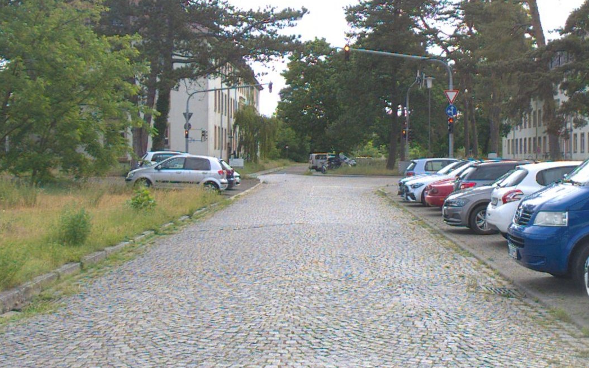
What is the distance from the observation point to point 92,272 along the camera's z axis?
43.3 ft

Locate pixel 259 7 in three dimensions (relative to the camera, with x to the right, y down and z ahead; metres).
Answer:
(-2.07, -10.07, 54.08)

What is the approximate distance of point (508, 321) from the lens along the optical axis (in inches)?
358

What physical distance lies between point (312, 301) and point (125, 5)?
41.3m

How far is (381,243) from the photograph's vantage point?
16400mm

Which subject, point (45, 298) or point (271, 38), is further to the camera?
point (271, 38)

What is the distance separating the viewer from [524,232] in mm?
11200

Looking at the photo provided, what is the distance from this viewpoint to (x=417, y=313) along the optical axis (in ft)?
30.4

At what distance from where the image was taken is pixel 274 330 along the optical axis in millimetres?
7998

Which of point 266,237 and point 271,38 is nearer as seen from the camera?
point 266,237

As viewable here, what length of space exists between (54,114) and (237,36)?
2462 centimetres

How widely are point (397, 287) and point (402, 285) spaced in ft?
1.14

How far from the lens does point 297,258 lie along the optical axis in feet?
45.1

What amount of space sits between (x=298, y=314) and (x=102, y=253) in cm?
627

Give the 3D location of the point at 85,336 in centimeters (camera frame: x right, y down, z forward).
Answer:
(-184, 128, 818)

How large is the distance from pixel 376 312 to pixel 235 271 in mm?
3600

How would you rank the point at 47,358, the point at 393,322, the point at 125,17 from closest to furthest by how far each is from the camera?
the point at 47,358 < the point at 393,322 < the point at 125,17

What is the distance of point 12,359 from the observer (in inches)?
294

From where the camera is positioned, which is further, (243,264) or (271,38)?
(271,38)

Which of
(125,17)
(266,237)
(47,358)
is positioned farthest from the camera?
(125,17)

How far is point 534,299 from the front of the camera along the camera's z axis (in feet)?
35.3

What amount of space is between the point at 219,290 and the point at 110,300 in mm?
1230

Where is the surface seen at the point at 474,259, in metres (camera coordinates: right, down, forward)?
(2.93, 1.17, 14.70)
